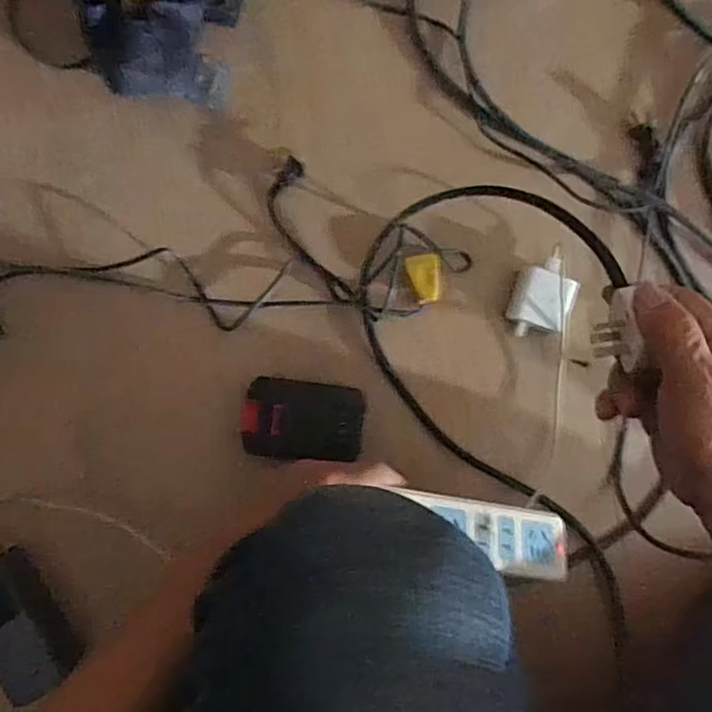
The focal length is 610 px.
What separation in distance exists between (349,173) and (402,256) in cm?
12.0

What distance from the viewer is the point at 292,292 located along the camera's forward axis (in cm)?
62.6

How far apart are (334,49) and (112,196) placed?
0.283 m

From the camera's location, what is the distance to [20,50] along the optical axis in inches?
24.96

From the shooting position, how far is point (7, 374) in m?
0.612

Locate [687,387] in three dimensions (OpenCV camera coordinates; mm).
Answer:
(176, 17, 324)

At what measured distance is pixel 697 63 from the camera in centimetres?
66.5

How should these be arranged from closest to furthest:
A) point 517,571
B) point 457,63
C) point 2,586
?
1. point 517,571
2. point 2,586
3. point 457,63

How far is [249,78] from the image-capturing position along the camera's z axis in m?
0.643

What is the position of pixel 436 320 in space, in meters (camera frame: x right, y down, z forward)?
(0.085, -0.038, 0.649)

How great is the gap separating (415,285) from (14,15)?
50.1cm

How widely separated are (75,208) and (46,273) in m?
0.073

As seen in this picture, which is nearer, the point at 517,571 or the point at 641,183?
the point at 517,571

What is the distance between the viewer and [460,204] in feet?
2.162

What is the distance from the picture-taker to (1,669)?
56.3 cm

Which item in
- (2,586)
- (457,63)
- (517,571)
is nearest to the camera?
(517,571)

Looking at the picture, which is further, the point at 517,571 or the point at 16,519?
the point at 16,519

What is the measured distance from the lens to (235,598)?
11.76 inches

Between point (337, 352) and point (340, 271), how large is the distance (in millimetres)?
85

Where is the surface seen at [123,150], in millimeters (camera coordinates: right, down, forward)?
(-241, -213, 633)

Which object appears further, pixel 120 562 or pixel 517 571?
pixel 120 562

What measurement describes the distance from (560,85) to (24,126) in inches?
22.53

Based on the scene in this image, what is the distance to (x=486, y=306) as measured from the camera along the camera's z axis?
25.53 inches
